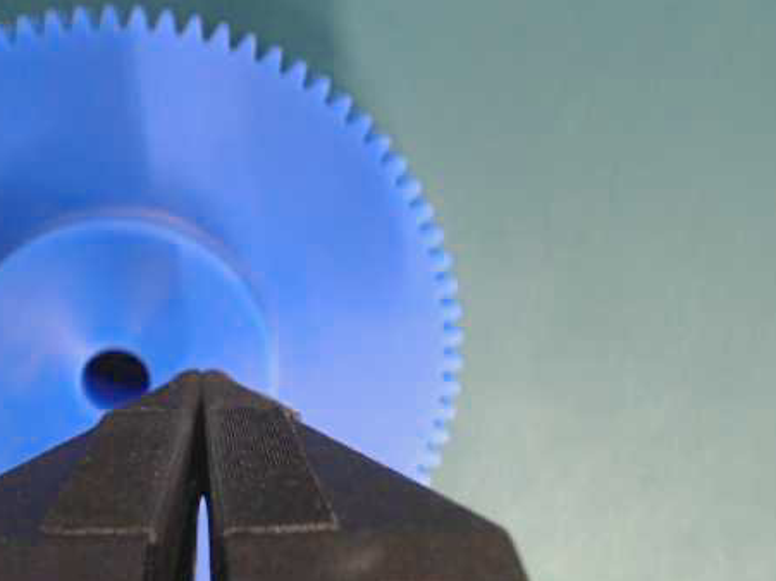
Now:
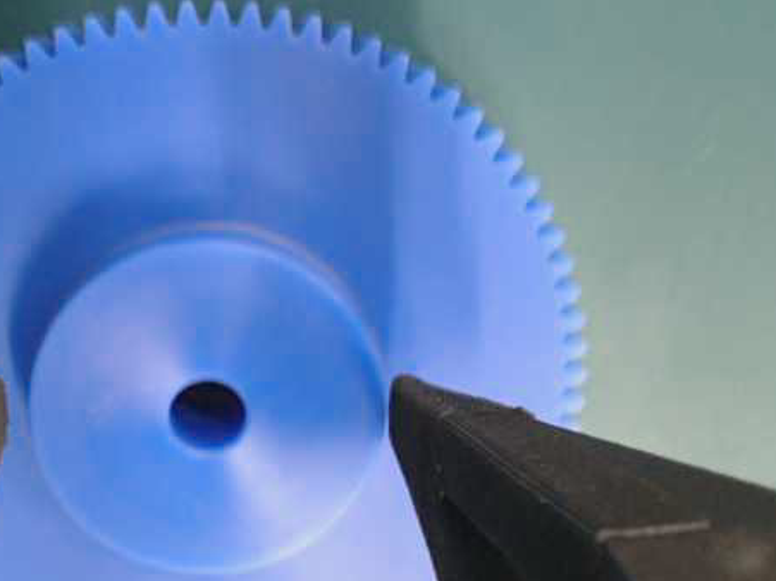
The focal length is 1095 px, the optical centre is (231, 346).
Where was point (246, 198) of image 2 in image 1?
[136, 180]
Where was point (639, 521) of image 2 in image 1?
on the gripper
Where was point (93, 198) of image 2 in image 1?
out of view
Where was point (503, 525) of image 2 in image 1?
on the gripper
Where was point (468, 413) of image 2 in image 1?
on the gripper
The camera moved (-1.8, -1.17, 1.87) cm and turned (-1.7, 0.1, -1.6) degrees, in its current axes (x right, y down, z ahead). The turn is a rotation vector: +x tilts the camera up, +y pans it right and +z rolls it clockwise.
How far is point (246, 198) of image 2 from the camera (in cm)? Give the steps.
In image 1: (136, 180)
Lens distortion: small
Without the rotation = (136, 180) rotated by (1.7, -0.1, 1.6) degrees = (139, 144)
Parallax in x = 139 - 246 = -107 px
Pixels from centre = 139 - 231 = -92 px
Depth = (focal length · move right - pixels from centre · move ahead) / parallax = (1095 · (-1.8) - (-92) · 1.87) / (-107) = (-1971 - (-172.04)) / (-107) = -1798.96 / (-107) = 16.8 cm
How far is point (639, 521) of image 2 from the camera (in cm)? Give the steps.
In image 1: it moves with the camera, so can't triangulate
Estimated depth ≈ 10.0 cm
